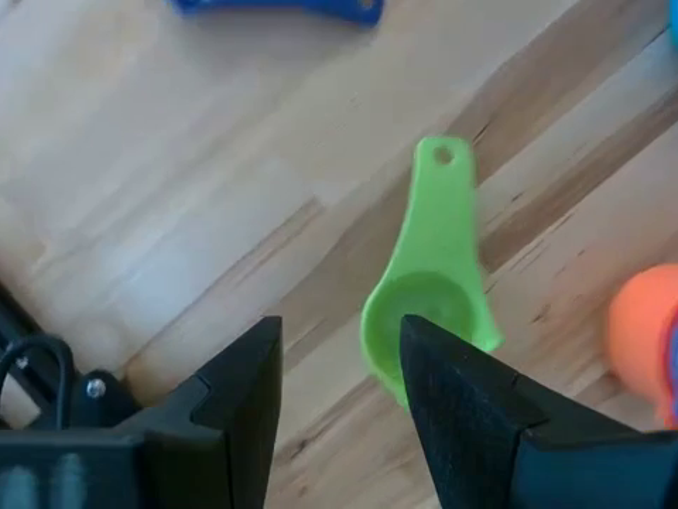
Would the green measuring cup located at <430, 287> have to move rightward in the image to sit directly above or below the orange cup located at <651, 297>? Yes.
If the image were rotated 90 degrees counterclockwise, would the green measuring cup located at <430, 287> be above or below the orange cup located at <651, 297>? Below.
